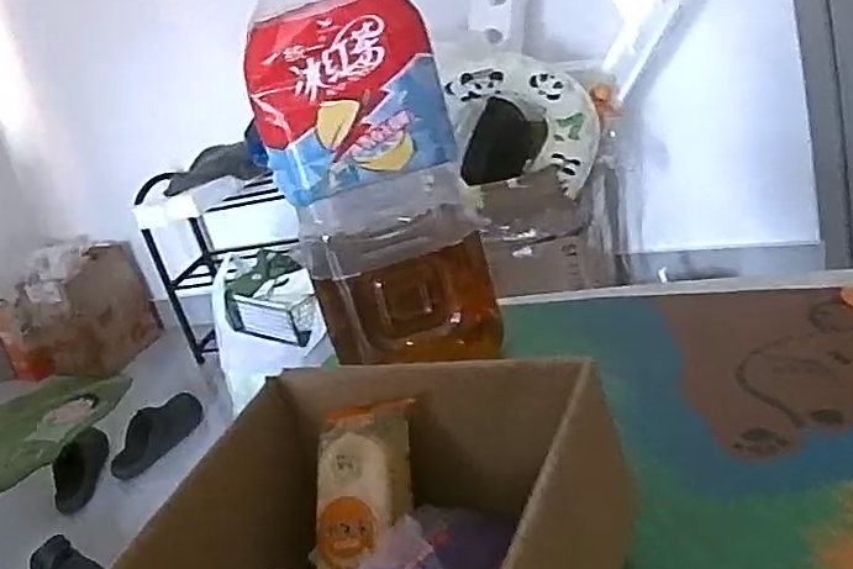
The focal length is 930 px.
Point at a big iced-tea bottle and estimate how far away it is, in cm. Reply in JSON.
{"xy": [341, 72], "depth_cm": 47.4}
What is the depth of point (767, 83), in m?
1.824
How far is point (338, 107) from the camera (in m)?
0.484
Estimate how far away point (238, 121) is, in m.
2.247
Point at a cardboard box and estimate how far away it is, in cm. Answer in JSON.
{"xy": [519, 440], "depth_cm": 39.3}
